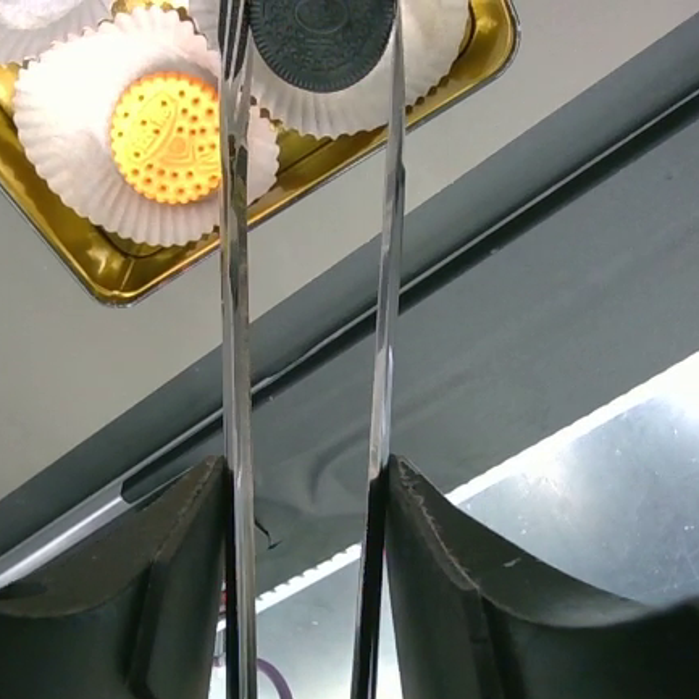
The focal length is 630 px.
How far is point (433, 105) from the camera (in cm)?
21.8
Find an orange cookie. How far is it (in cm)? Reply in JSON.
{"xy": [165, 138], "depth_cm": 23.8}
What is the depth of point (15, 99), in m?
0.22
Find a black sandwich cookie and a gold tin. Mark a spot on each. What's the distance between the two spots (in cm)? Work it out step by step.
Black sandwich cookie: at (318, 33), depth ≈ 16.3 cm
Gold tin: at (99, 267), depth ≈ 23.6 cm
Gap across the image ≈ 9.3 cm
Depth gap = 23.6 − 16.3 = 7.3 cm
Straight-line distance = √(gap across the image² + depth gap²) = √(9.3² + 7.3²) = 11.8 cm
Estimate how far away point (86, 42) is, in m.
0.21
